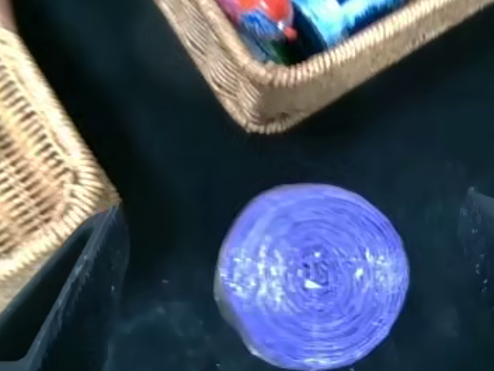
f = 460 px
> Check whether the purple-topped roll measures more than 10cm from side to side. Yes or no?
no
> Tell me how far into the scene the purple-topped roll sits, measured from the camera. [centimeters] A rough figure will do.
As far as I can tell, the purple-topped roll is 15cm from the camera.
